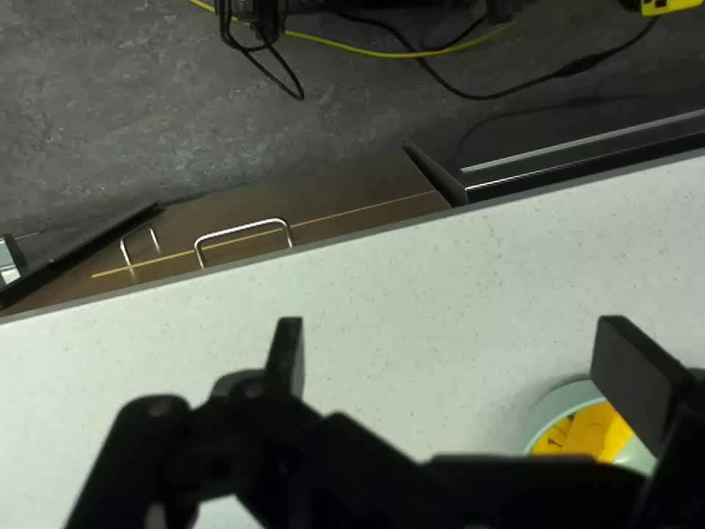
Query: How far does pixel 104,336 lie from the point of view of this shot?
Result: 50.8 cm
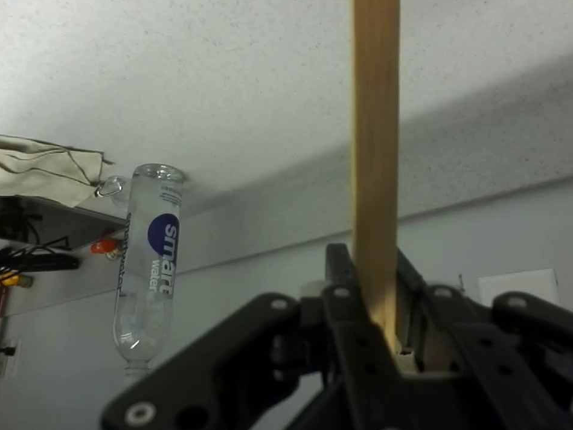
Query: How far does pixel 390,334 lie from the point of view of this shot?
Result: 14.3 cm
